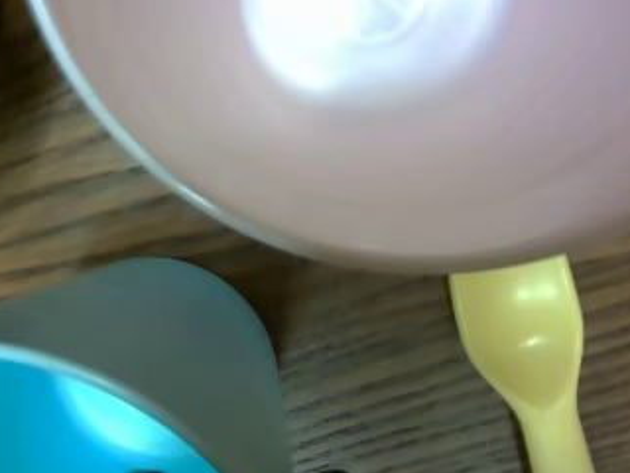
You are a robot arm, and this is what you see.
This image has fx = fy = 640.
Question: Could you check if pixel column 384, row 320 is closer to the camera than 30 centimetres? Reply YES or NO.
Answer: YES.

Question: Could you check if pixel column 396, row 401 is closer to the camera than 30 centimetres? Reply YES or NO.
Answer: YES.

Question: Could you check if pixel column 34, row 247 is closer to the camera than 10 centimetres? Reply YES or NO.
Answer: NO.

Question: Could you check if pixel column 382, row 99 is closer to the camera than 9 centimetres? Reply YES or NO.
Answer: NO.

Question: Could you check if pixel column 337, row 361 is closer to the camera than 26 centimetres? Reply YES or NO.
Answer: YES.

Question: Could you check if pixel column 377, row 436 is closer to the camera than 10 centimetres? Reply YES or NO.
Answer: NO.

